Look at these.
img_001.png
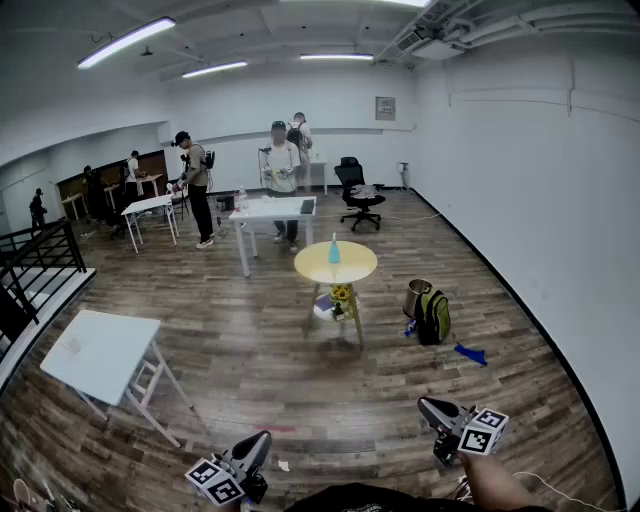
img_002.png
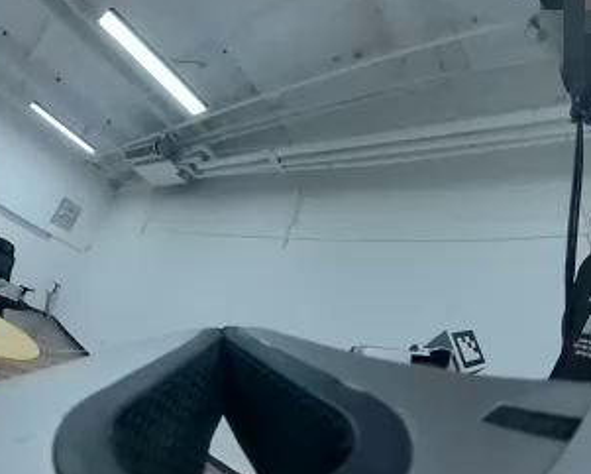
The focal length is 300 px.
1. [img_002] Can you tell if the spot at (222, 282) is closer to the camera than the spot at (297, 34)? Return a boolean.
false
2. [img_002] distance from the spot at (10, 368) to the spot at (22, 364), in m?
About 0.28 m apart.
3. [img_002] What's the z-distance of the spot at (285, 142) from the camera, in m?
It's about 3.80 m away.
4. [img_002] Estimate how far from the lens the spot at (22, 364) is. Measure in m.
Roughly 2.32 m.
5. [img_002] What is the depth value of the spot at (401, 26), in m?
Around 2.52 m.
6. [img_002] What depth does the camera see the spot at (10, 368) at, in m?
It's 2.07 m away.
